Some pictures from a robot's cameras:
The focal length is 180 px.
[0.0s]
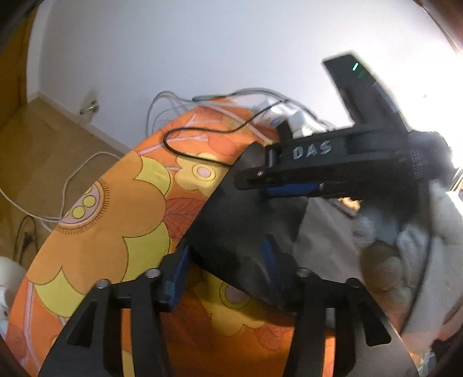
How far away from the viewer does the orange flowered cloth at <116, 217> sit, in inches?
Roughly 4.4 inches

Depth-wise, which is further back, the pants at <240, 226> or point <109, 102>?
Point <109, 102>

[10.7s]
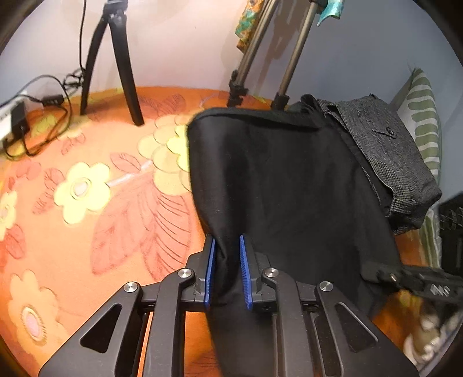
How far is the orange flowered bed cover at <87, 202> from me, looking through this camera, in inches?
Roughly 5.0 inches

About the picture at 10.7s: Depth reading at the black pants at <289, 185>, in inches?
Roughly 6.5 inches

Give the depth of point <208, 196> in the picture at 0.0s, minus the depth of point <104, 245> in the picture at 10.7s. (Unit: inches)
1.9 inches

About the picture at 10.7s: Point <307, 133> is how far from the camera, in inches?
Roughly 7.8 inches

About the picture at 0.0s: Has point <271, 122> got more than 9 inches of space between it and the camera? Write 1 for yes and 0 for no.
1

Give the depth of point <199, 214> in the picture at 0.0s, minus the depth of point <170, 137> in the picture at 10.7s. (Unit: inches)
-2.4 inches

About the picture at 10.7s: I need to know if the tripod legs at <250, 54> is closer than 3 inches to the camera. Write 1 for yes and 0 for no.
0

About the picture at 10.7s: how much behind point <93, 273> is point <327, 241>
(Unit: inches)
Roughly 2.0 inches

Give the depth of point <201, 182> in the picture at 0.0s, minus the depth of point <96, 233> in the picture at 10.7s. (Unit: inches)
2.2 inches

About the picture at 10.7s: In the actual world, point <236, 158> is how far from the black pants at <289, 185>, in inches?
Roughly 2.3 inches

